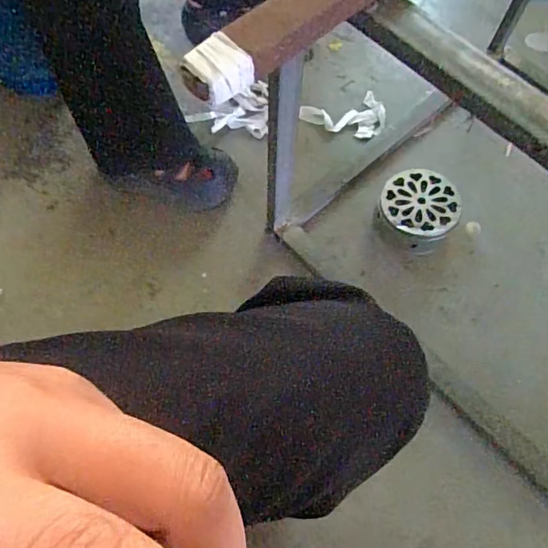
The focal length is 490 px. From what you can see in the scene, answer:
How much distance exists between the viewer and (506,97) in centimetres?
37.9

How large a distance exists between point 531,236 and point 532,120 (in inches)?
24.82

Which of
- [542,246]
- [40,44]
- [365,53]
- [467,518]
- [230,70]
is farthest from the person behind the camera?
[365,53]

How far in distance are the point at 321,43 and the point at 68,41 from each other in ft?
1.712

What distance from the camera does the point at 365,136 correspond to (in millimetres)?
956

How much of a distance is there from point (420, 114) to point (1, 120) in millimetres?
799

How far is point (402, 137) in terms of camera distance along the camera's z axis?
961 mm

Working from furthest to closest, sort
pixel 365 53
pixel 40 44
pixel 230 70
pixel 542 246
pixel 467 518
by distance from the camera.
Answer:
pixel 365 53 > pixel 542 246 > pixel 40 44 > pixel 467 518 > pixel 230 70

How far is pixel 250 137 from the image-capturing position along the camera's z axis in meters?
0.967

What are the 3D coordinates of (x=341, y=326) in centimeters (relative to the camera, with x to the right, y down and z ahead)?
(4.8, 3.7, 34.7)

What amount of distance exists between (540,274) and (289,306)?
0.667 metres

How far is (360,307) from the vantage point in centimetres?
34.4

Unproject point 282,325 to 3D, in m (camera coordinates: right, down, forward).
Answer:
(0.007, 0.038, 0.354)

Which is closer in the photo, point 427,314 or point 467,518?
point 467,518

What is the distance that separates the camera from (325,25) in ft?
1.270

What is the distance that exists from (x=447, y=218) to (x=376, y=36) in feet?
1.512

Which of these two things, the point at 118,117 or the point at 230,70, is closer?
the point at 230,70

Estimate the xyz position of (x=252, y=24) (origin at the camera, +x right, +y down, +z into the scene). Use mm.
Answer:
(-15, -179, 361)

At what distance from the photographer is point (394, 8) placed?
1.336 ft

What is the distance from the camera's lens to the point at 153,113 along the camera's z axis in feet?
2.667

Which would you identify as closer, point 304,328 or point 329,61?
point 304,328

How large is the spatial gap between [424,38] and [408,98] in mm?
629

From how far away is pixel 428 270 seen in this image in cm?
85.1
